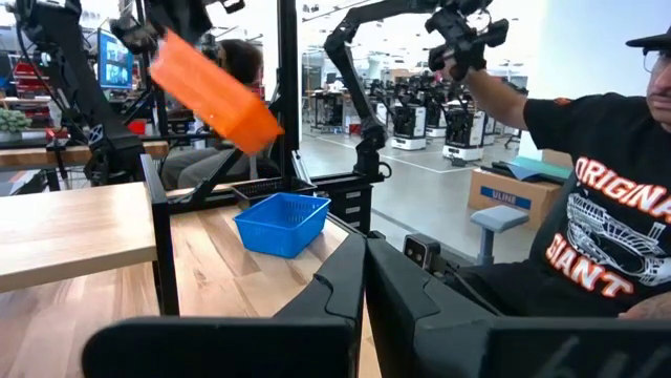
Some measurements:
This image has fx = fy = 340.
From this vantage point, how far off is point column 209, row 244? It's 22.9 inches away.
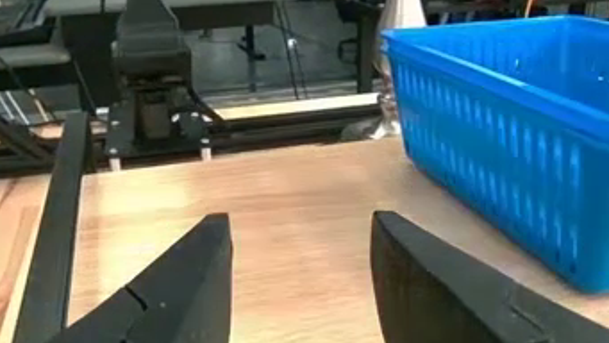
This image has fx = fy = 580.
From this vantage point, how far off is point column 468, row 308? It's 2.8 inches away.
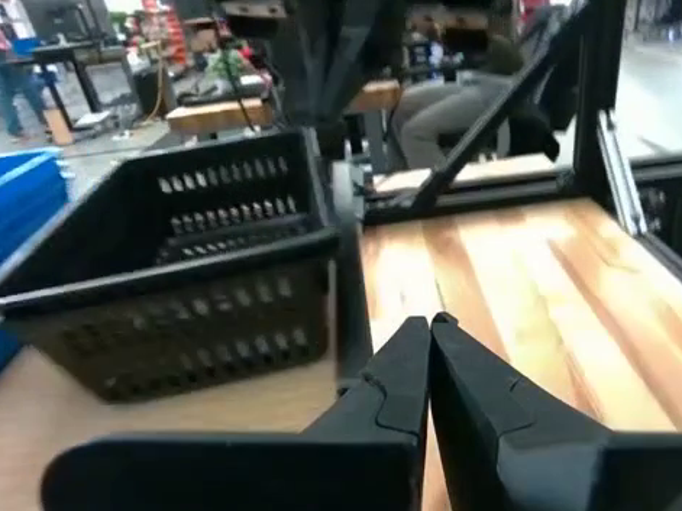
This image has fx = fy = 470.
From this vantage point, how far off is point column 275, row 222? It's 11.6 inches away.
